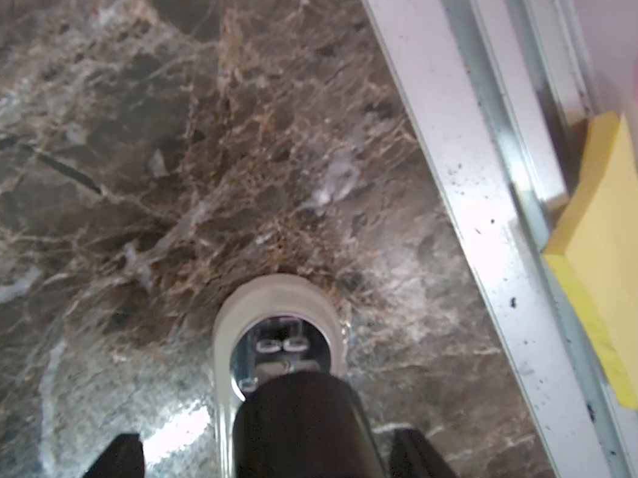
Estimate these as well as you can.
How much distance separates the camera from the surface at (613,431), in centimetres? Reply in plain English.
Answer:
Measured from the camera, the surface at (613,431) is 20 centimetres away.
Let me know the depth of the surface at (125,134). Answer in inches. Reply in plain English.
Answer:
From the lens, the surface at (125,134) is about 4 inches away.
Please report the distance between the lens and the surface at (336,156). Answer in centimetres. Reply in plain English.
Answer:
The surface at (336,156) is at a depth of 11 centimetres.
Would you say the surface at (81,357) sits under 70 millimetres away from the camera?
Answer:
No.
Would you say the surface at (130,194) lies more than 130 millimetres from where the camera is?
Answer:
No.
